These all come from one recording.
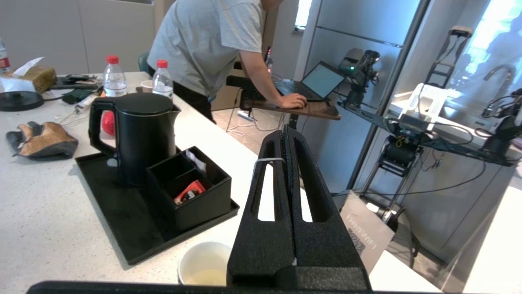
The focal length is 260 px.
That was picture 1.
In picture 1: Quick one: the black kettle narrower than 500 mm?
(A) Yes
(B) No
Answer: A
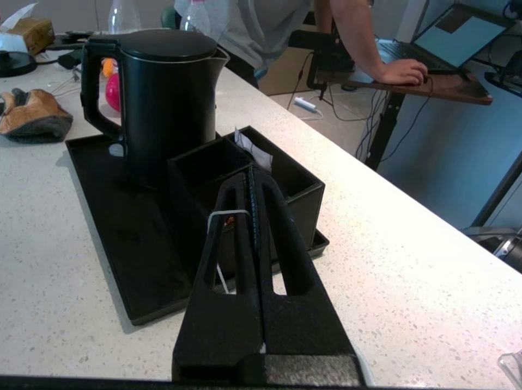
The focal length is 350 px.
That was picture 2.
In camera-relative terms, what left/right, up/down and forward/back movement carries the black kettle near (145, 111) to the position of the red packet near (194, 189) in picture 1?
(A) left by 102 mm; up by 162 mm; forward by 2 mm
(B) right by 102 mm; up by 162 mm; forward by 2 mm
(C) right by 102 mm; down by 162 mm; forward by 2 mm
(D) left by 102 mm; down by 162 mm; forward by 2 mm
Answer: C
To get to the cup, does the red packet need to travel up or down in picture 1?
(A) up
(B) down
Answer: B
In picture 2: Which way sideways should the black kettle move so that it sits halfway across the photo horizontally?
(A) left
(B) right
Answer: B
